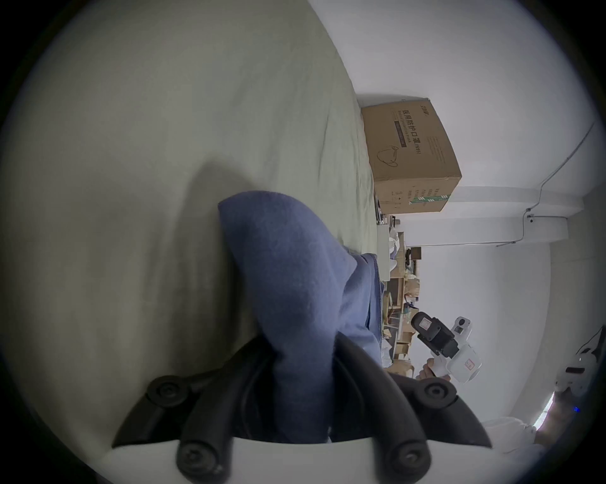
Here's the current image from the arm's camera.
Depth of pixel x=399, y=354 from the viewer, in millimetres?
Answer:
2671
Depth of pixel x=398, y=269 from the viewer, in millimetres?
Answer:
1757
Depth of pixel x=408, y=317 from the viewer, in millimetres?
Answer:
2445
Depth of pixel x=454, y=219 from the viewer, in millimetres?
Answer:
2550
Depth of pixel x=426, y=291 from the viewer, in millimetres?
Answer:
2669
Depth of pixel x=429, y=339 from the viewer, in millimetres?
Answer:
247
